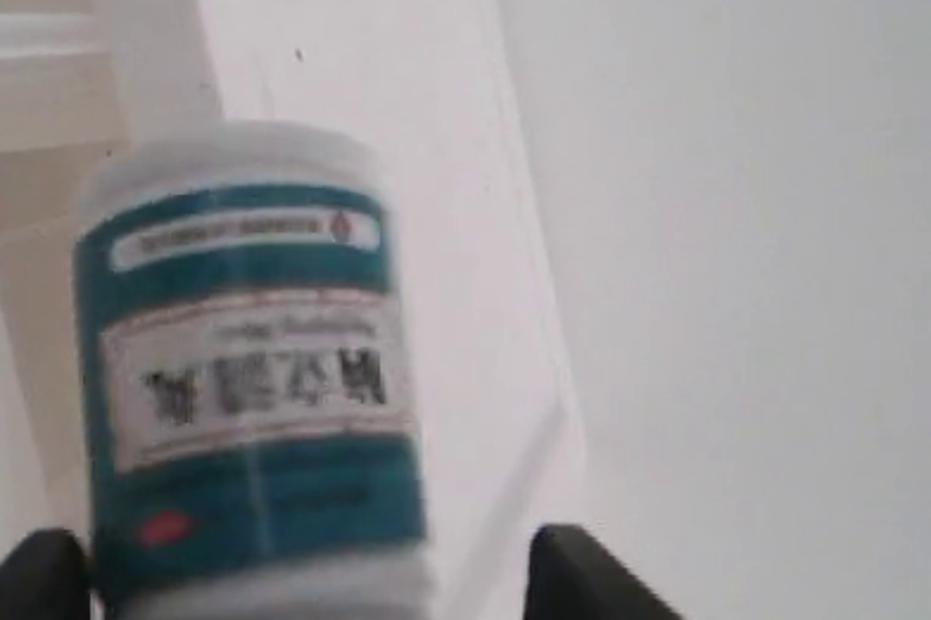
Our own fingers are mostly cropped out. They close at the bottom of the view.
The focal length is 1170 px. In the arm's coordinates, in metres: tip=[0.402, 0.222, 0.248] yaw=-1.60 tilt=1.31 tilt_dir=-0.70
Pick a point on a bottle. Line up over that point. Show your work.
Bottle: pixel (255, 504)
Spot straight below the gripper: (314, 610)
Offset right in the image ≈ -0.017 m
Offset up in the image ≈ 0.007 m
Image right, in the arm's axes = (cos(yaw), sin(yaw)) = (cos(-1.60), sin(-1.60)) = (-0.029, -1.000)
Image up, in the arm's axes = (-sin(yaw), cos(yaw)) = (1.000, -0.029)
Move = offset right × image right + offset up × image up = -0.017 × (-0.029, -1.000) + 0.007 × (1.000, -0.029) = (0.007, 0.017) m
Goal = tip + move = (0.402, 0.222) + (0.007, 0.017) = (0.409, 0.239) m
Distance to move = √(0.007² + 0.017²) = 0.018 m
Lined up before the move (within 0.02 m)? 0.018 < 0.02, so yes
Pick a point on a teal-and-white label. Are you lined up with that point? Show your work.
Teal-and-white label: pixel (250, 369)
Spot straight below the gripper: (314, 610)
Offset right in the image ≈ -0.022 m
Offset up in the image ≈ 0.018 m
Image right, in the arm's axes = (cos(yaw), sin(yaw)) = (cos(-1.60), sin(-1.60)) = (-0.029, -1.000)
Image up, in the arm's axes = (-sin(yaw), cos(yaw)) = (1.000, -0.029)
Move = offset right × image right + offset up × image up = -0.022 × (-0.029, -1.000) + 0.018 × (1.000, -0.029) = (0.019, 0.021) m
Goal = tip + move = (0.402, 0.222) + (0.019, 0.021) = (0.421, 0.243) m
Distance to move = √(0.019² + 0.021²) = 0.028 m
Lined up (within 0.02 m)? 0.028 ≥ 0.02, so no
